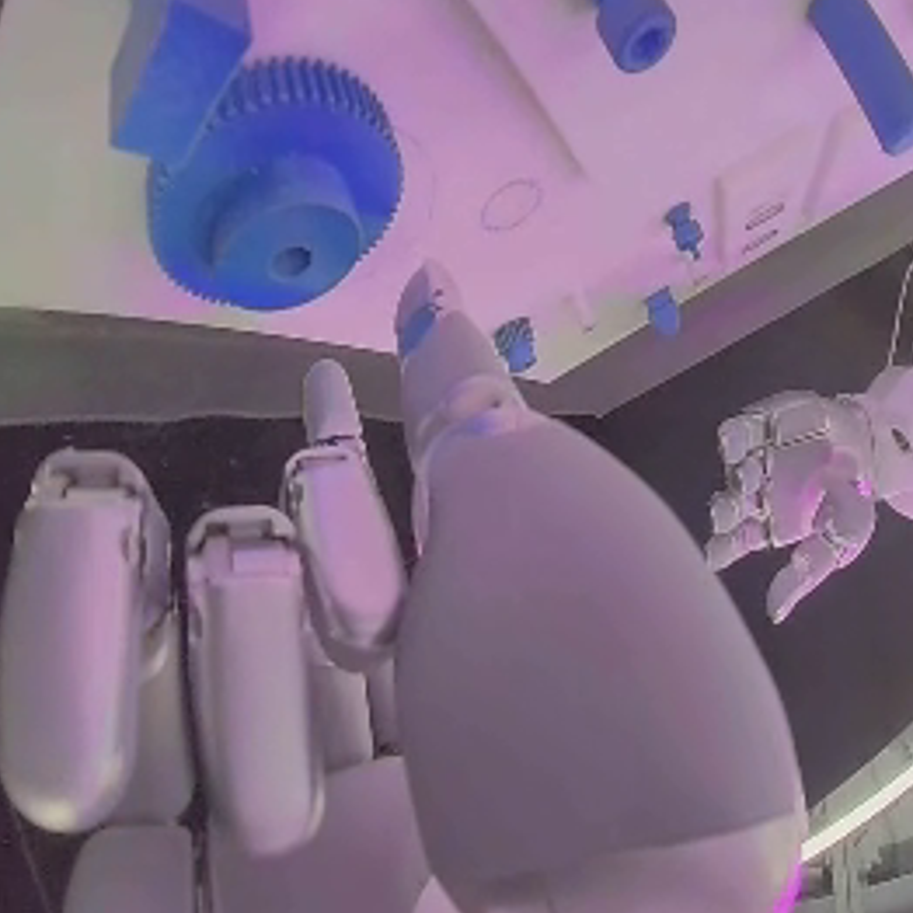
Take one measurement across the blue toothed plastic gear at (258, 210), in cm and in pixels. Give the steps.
Actual size ≈ 5.5 cm
Endpoints: (189, 288), (368, 88)
Size in pixels = √((368 − 189)² + (288 − 88)²) = 268 px
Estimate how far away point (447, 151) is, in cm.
11.7
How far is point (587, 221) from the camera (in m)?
0.18
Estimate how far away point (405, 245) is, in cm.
15.1
